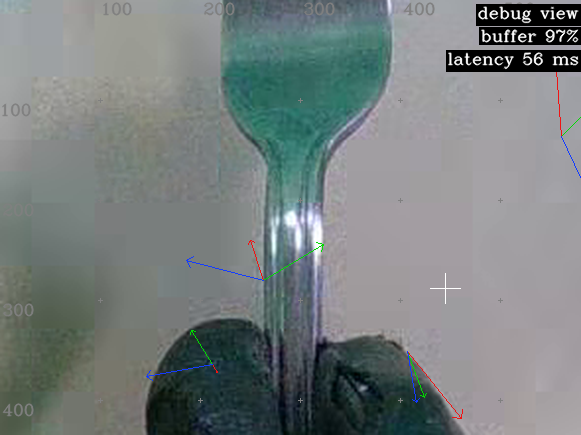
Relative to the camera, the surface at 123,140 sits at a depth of 19.5 cm.
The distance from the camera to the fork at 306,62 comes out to 11.4 cm.
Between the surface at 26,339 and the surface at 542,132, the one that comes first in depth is the surface at 26,339.
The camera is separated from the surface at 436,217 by 18.0 cm.
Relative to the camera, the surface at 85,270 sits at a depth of 17.5 cm.
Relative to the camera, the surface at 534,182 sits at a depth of 18.5 cm.
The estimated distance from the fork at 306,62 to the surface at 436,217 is 7.5 cm.
